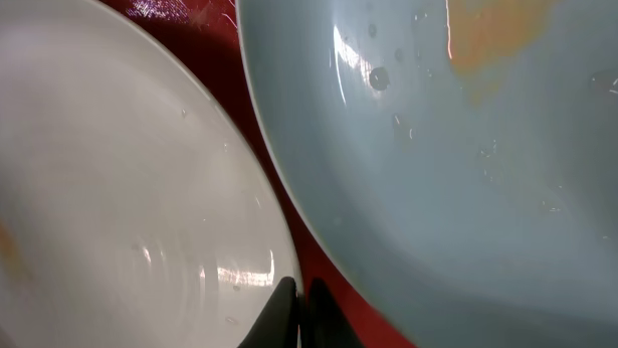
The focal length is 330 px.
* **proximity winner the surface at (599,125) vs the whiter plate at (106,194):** the surface at (599,125)
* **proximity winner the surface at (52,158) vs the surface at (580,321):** the surface at (580,321)
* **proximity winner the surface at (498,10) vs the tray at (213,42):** the surface at (498,10)
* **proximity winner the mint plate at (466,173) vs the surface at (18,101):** the mint plate at (466,173)
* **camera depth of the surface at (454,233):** 8.6 cm
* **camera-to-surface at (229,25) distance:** 9.2 cm
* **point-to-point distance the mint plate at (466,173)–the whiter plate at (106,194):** 11.6 cm
